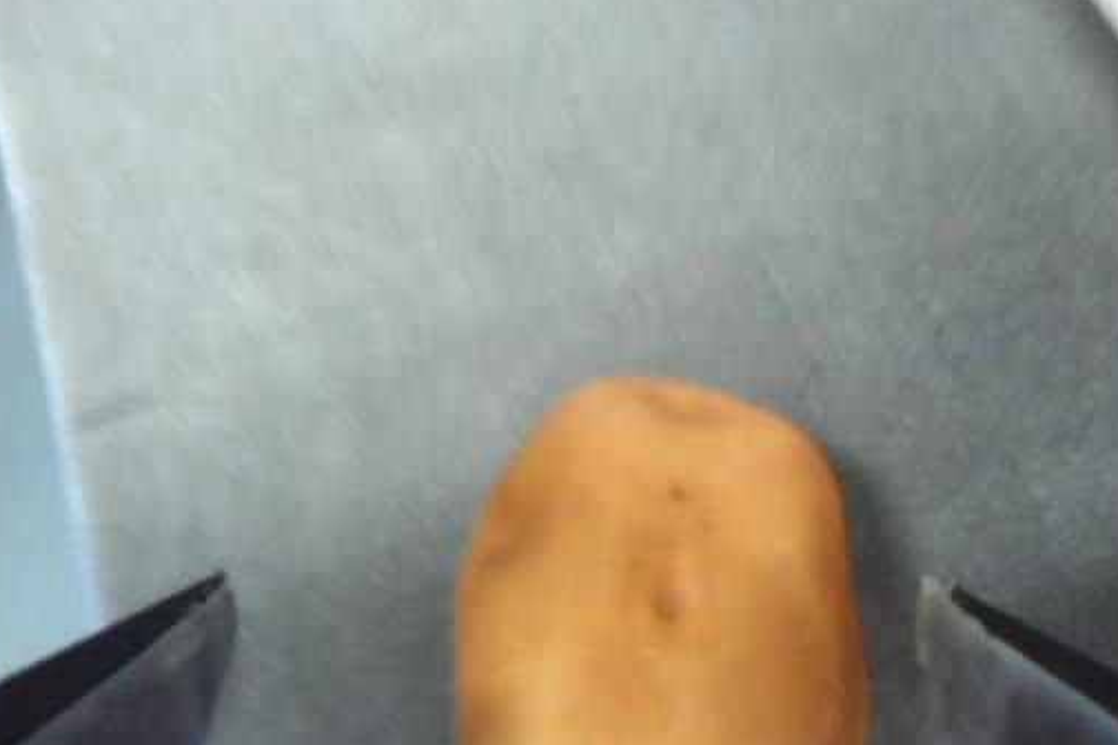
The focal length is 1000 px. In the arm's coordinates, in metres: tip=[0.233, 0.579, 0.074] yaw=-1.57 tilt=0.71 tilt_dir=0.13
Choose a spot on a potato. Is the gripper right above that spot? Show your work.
Potato: at (657, 644)
Where the gripper would land: (595, 601)
Gap right in the picture: about 0.009 m
Gap up in the picture: about -0.006 m
Picture right, in the arm's axes = (cos(yaw), sin(yaw)) = (cos(-1.57), sin(-1.57)) = (0.001, -1.000)
Picture up, in the arm's axes = (-sin(yaw), cos(yaw)) = (1.000, 0.001)
Move = gap right * picture right + gap up * picture up = 0.009 * (0.001, -1.000) + (-0.006) * (1.000, 0.001) = (-0.006, -0.009) m
Goal = tip + move = (0.233, 0.579) + (-0.006, -0.009) = (0.227, 0.570) m
Distance to move = sqrt((-0.006)^2 + (-0.009)^2) = 0.011 m
Lined up (within 0.02 m)? 0.011 < 0.02, so yes
